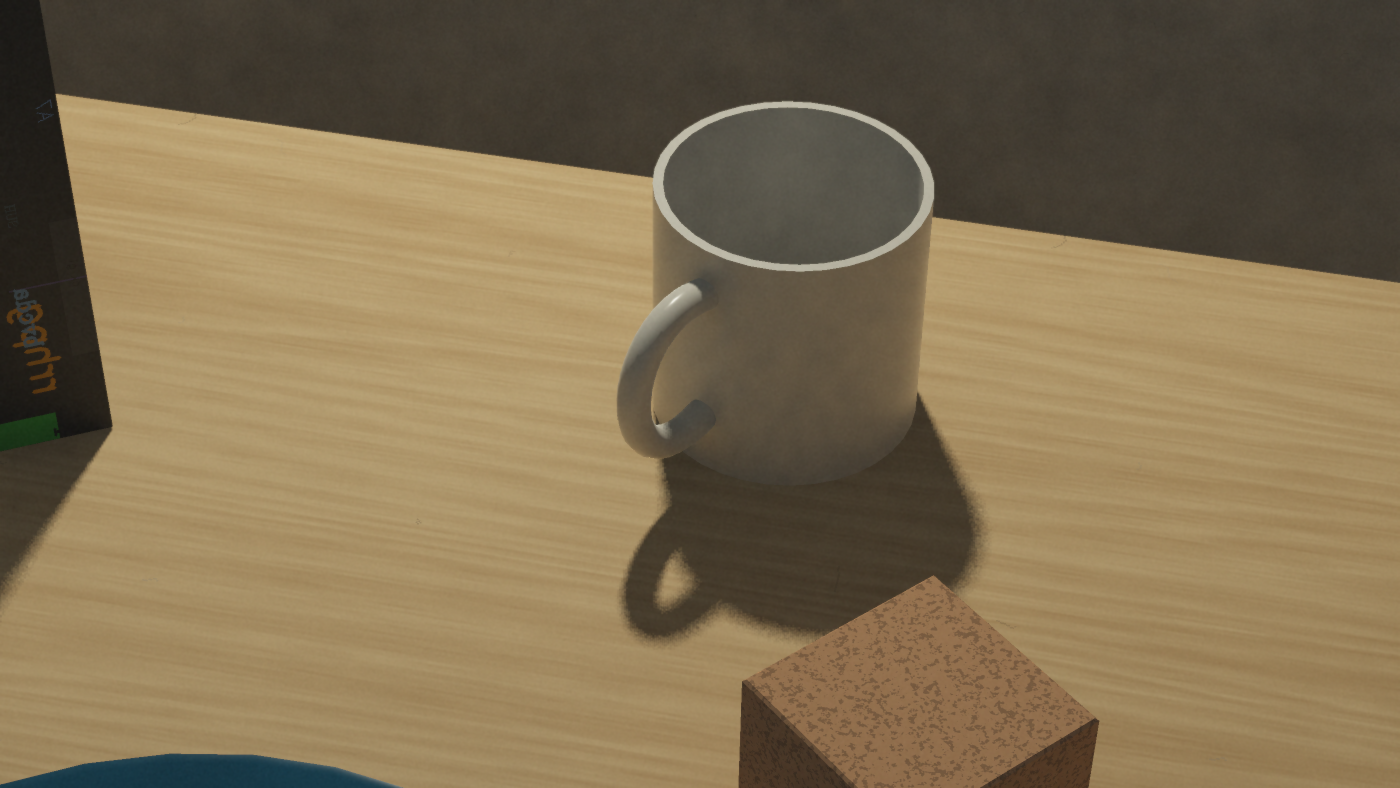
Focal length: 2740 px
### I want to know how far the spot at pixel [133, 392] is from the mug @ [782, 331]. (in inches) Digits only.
8.3

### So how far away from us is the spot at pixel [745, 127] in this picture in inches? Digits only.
32.7

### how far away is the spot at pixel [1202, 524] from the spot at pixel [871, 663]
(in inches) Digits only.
7.2

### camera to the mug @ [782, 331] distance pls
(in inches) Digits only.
30.9

